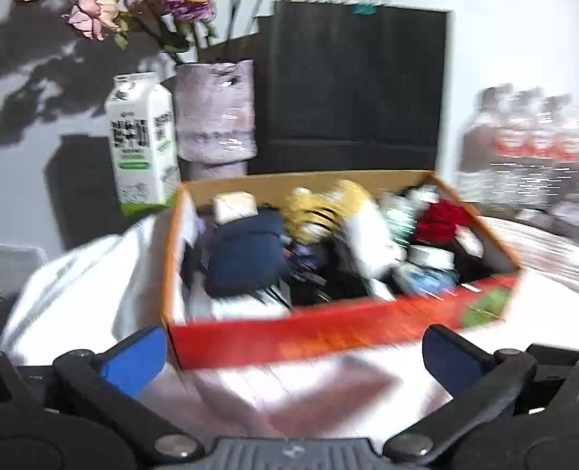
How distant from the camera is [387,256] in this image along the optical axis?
1.286ft

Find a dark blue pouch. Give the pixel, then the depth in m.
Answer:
(246, 259), 0.336 m

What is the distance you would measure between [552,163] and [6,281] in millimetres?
1276

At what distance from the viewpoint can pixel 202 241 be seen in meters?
0.43

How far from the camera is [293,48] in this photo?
1.650ft

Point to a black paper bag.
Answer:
(353, 84)

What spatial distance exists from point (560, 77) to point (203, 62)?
1.969 feet

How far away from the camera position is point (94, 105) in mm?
663

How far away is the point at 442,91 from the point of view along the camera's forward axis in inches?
19.48

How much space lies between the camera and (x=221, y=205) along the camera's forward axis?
1.467ft

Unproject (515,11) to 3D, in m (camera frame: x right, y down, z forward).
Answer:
(0.372, -0.369, 0.515)

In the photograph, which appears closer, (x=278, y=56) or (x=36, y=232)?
(x=278, y=56)

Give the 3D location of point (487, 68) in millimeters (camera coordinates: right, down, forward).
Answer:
(327, -275, 570)

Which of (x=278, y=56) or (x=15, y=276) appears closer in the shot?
(x=278, y=56)

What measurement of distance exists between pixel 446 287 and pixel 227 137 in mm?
357

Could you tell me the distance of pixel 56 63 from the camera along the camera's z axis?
0.63 meters

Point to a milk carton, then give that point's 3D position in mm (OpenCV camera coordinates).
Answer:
(140, 146), at (-202, -120, 513)

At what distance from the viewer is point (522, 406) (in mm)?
83

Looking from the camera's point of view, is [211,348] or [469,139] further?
[469,139]

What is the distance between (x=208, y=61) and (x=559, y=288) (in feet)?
1.74
